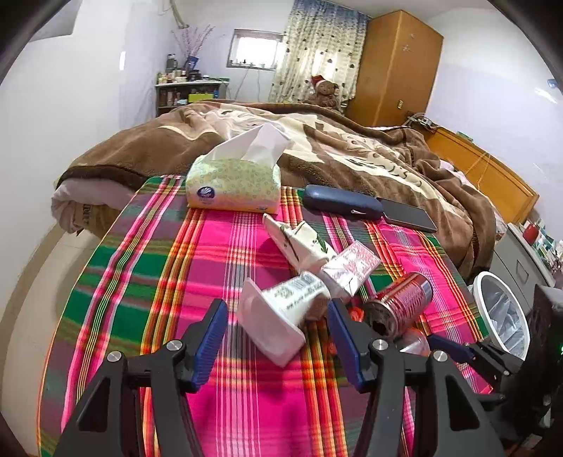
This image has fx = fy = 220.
<question>The plaid table at x=141, y=281 further away than the surface at x=258, y=145?</question>
<answer>No</answer>
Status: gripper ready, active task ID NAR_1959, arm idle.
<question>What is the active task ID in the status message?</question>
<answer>The active task ID is NAR_1959.</answer>
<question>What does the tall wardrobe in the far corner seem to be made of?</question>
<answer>It seems to be made of wood.</answer>
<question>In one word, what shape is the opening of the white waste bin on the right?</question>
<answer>Round</answer>
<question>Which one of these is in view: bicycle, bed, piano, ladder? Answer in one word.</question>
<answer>Bed</answer>
